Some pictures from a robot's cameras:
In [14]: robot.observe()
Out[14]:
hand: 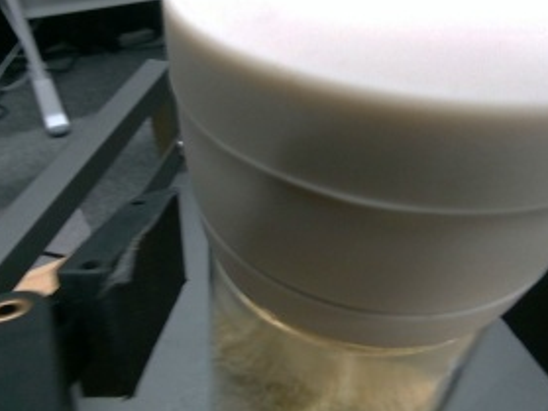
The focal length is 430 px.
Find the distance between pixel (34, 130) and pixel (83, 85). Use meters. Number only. 0.29
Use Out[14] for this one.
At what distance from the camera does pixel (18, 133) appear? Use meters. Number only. 1.53
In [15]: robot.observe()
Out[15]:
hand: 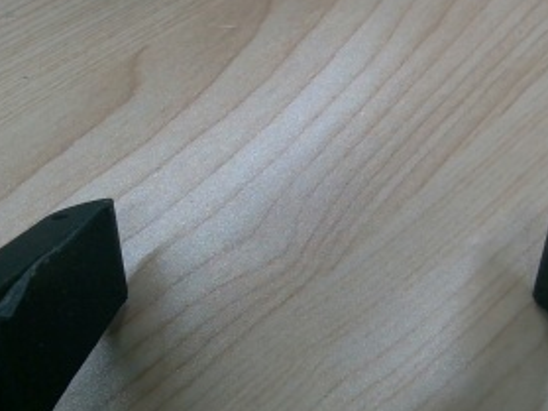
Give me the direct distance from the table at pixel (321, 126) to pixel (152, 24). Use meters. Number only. 0.04
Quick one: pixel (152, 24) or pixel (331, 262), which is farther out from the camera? pixel (152, 24)
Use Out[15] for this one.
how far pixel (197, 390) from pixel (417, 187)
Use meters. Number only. 0.05
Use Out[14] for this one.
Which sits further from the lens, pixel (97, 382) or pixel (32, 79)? pixel (32, 79)
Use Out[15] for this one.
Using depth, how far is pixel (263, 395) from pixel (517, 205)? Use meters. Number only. 0.05
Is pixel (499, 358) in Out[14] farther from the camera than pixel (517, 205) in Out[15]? Yes.
